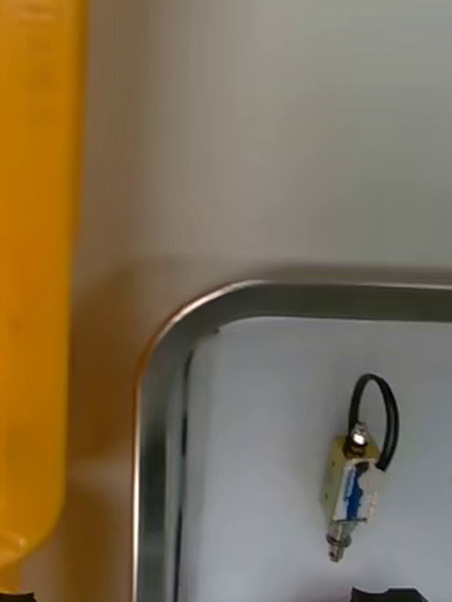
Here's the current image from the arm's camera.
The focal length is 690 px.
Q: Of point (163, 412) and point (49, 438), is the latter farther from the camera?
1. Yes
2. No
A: 2. No
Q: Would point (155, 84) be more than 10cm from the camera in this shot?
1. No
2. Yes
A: 2. Yes
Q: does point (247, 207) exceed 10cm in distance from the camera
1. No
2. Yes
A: 2. Yes
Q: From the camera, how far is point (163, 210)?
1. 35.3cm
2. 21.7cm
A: 2. 21.7cm
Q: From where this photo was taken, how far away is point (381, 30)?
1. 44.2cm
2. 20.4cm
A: 2. 20.4cm
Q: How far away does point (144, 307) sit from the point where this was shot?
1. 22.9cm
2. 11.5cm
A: 1. 22.9cm
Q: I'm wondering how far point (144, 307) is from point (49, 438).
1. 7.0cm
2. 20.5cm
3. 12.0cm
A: 1. 7.0cm
